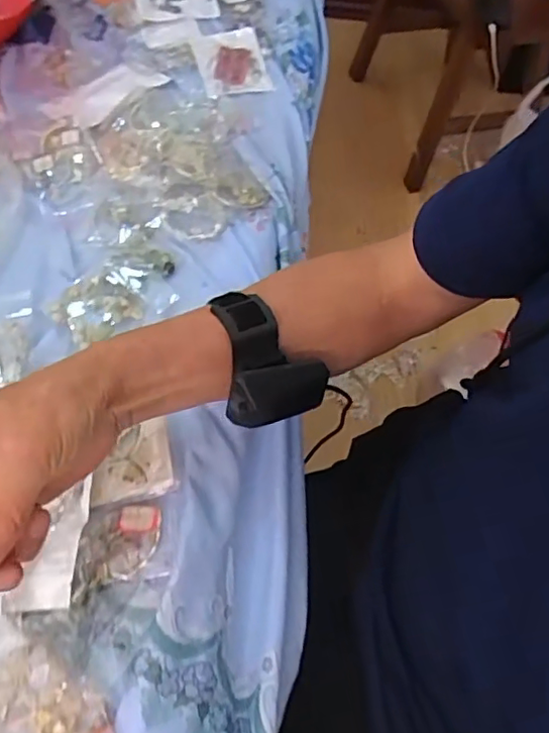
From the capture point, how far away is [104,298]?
19.16 inches

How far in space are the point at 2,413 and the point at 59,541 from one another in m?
0.116

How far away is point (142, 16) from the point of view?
70.0cm

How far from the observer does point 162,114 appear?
586 mm

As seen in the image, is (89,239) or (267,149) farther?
(267,149)

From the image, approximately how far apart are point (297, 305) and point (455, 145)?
1365mm

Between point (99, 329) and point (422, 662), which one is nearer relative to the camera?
point (422, 662)

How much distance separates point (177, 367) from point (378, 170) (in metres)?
1.925

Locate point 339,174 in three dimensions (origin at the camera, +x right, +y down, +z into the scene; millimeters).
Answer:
(228, -674, 2017)

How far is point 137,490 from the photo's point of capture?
0.394m

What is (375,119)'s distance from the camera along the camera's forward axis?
6.467ft

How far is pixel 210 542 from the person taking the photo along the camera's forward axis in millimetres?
387

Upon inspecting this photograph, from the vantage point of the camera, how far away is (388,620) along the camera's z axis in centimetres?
44.4

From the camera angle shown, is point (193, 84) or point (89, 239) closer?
point (89, 239)

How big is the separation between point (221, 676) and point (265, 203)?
393mm

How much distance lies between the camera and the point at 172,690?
1.128ft

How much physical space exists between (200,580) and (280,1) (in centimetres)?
68.1

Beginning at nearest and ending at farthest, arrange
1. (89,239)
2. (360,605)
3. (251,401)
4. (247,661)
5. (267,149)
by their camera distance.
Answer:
(251,401) → (247,661) → (360,605) → (89,239) → (267,149)

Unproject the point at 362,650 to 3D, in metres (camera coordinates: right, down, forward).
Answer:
(0.068, 0.216, 0.453)

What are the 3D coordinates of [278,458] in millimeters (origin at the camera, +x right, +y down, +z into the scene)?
(3, 68, 438)

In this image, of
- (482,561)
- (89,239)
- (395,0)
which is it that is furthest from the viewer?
(395,0)

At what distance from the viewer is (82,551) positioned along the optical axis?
371mm

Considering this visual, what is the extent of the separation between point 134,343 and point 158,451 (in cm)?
9.9
